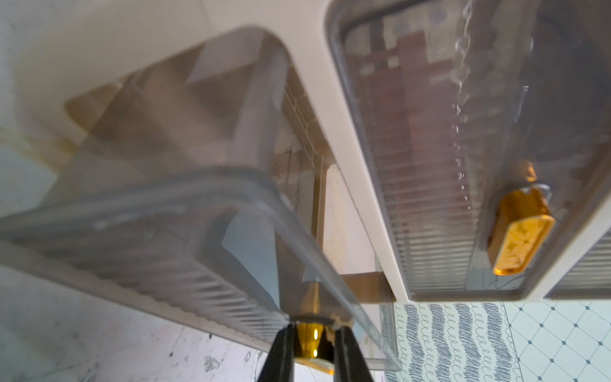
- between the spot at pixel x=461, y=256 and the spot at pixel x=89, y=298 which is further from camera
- The spot at pixel x=461, y=256
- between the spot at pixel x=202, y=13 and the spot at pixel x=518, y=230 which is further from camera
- The spot at pixel x=518, y=230
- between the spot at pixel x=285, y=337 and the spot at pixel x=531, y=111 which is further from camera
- The spot at pixel x=285, y=337
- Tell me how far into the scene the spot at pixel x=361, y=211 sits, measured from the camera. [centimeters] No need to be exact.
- 10 centimeters
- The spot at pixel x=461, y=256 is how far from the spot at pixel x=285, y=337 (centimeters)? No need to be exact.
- 9 centimeters
